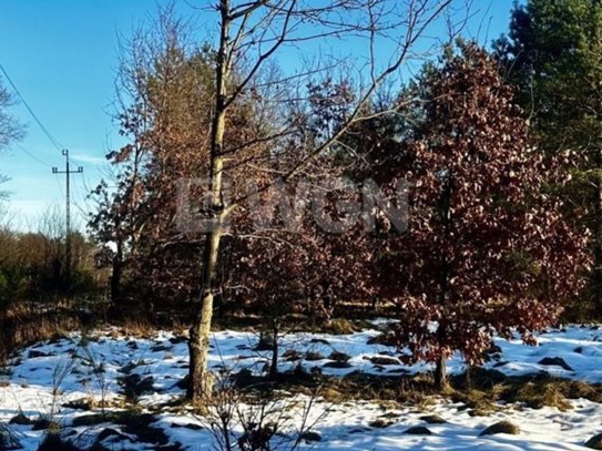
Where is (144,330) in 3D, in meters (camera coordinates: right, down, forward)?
(-2.78, 1.87, 13.32)

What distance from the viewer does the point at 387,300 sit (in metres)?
7.45

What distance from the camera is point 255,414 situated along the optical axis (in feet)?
20.2

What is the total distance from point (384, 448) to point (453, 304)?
85.5 inches

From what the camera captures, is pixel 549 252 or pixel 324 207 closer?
pixel 549 252

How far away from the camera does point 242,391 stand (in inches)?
233

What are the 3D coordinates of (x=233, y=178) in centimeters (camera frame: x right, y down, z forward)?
(-68, -47, 750)

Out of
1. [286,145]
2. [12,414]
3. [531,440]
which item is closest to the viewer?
[531,440]

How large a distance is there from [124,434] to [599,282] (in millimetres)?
14186

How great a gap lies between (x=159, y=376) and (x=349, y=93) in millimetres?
3962

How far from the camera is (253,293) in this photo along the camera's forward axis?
926 centimetres

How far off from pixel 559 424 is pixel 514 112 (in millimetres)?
3238

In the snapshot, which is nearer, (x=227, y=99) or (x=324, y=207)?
(x=227, y=99)

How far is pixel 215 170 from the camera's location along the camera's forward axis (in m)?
7.06

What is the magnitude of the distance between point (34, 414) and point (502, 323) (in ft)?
14.5

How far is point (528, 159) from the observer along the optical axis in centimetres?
730

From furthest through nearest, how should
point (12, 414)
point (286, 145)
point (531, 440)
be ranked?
point (286, 145), point (12, 414), point (531, 440)

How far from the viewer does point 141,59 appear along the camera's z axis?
54.8 feet

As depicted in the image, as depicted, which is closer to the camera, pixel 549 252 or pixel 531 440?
pixel 531 440

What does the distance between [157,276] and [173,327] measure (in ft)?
3.61

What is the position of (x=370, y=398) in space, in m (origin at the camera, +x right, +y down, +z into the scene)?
(0.67, 1.65, 7.18)

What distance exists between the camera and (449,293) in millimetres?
7163

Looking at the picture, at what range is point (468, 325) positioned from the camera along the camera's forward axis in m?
7.10
